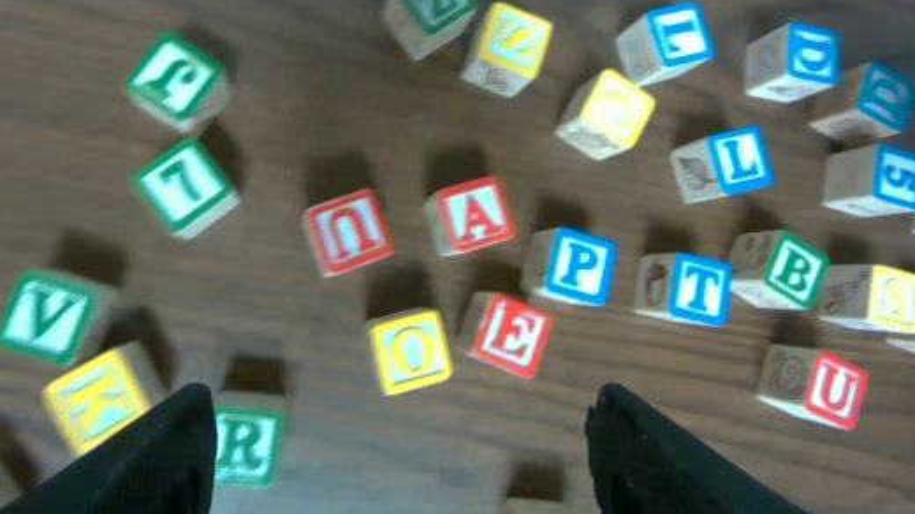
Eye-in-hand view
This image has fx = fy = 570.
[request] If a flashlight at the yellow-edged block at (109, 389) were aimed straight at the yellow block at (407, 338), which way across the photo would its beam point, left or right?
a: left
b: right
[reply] b
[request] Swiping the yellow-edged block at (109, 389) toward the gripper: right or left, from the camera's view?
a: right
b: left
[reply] a
